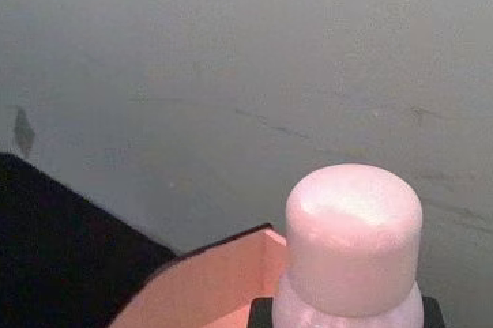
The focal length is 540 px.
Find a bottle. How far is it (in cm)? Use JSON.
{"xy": [347, 301], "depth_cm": 12.7}
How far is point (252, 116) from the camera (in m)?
0.45
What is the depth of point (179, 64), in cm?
49.1
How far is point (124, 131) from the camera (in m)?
0.58
